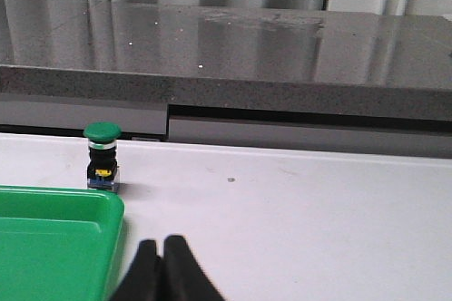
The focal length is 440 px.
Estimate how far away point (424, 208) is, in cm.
48.7
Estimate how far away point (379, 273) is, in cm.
39.4
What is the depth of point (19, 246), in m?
0.41
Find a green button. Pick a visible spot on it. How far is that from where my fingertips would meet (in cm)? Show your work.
Where the fingertips would meet: pixel (167, 271), depth ~ 11.7 cm
Green button: pixel (100, 132), depth ~ 45.8 cm
Forward = object depth - fingertip depth = 45.8 - 11.7 = 34.1 cm
Right of the fingertips ~ -6.8 cm
Down from the fingertips ~ -5.0 cm
Total distance = sqrt(forward**2 + right**2 + down**2) = sqrt(34.1**2 + (-6.8)**2 + (-5.0)**2) = 35.1 cm
